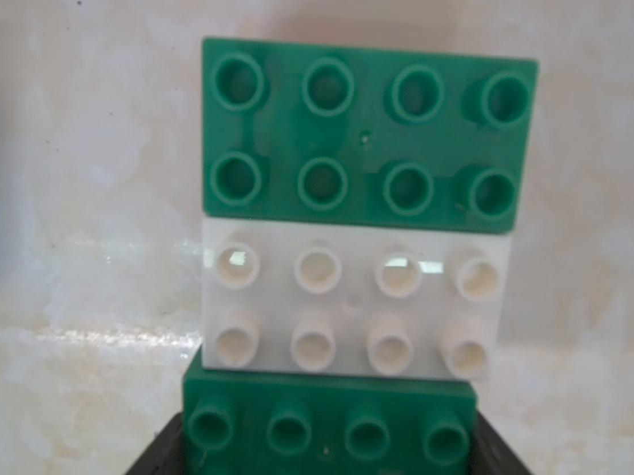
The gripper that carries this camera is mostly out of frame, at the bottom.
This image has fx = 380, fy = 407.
Query: Describe the move, relative to the hand, that would put the fingertips at the white brick at (350, 304). I need it in metres.
Result: Shift 0.005m right, 0.038m up and 0.002m forward.
Query: Find the distance between the green lego brick at (327, 423) and the camera. I need it in metres.
Result: 0.082m or so.
Query: Up or down, and how much, to bring the fingers in line with the green lego brick at (327, 423) in the wrist camera picture (metres)?
Result: Jog 0.015m up.
